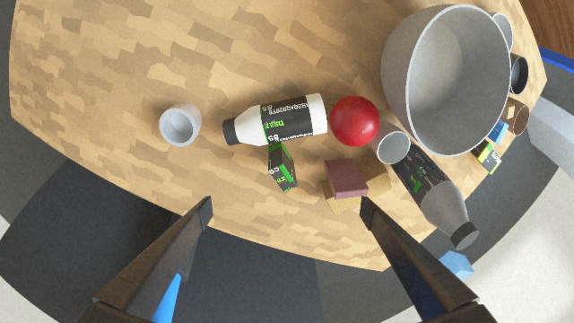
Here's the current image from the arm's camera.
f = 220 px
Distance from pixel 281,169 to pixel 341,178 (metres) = 0.077
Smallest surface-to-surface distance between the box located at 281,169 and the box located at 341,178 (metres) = 0.041
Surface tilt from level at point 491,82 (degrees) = 86
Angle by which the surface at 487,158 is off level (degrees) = 0
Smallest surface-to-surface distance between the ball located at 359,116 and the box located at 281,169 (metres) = 0.060
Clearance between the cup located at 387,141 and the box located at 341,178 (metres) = 0.029
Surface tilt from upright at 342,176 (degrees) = 0
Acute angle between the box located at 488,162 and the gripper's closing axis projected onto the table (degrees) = 27
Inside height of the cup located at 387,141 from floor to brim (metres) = 0.039
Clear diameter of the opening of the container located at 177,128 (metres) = 0.038
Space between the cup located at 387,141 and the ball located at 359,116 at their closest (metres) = 0.007
